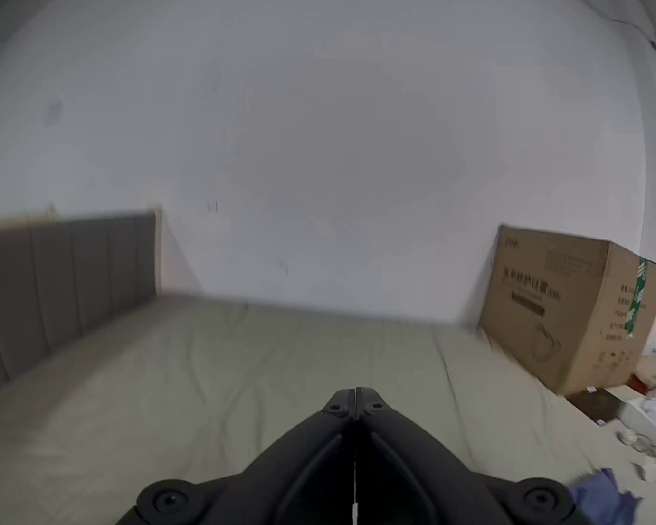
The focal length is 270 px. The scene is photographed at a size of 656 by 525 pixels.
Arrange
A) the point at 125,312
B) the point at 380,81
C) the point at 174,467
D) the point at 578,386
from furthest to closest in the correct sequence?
the point at 380,81, the point at 125,312, the point at 578,386, the point at 174,467

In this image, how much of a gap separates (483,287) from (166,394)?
4.178 ft

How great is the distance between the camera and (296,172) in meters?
1.045

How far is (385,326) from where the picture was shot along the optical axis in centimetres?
101.5

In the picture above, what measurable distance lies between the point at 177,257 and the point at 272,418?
2.985 ft

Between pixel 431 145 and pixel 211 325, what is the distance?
1.093 m

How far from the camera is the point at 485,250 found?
1.093 m

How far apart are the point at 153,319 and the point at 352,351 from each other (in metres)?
0.690

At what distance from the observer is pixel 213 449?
0.360 meters

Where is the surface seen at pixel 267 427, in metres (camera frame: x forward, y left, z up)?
(0.440, 0.120, -0.307)

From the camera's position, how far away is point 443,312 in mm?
1146

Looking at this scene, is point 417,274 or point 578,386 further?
point 417,274

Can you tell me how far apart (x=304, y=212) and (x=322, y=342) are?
520mm

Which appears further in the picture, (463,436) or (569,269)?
(569,269)

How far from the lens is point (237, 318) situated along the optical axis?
934 mm

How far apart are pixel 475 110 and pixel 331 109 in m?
0.643

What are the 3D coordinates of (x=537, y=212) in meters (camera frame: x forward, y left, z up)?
(1.052, -1.025, 0.266)

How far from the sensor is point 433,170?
1.035 meters

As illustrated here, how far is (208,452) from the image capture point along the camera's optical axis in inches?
13.81

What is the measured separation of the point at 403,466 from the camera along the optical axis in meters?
0.057

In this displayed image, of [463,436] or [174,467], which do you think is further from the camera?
[463,436]

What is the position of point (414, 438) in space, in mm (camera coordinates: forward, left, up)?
(66, -25, -52)

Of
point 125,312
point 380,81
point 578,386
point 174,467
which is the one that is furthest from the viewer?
point 380,81
